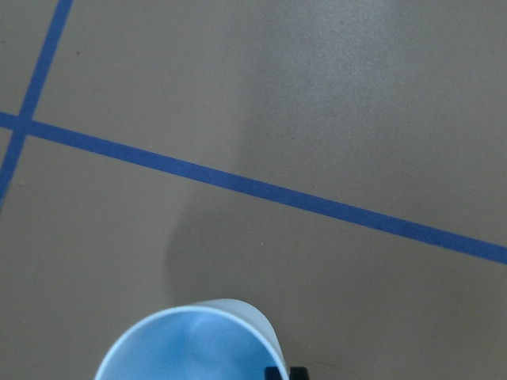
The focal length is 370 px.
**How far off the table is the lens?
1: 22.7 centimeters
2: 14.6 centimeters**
1

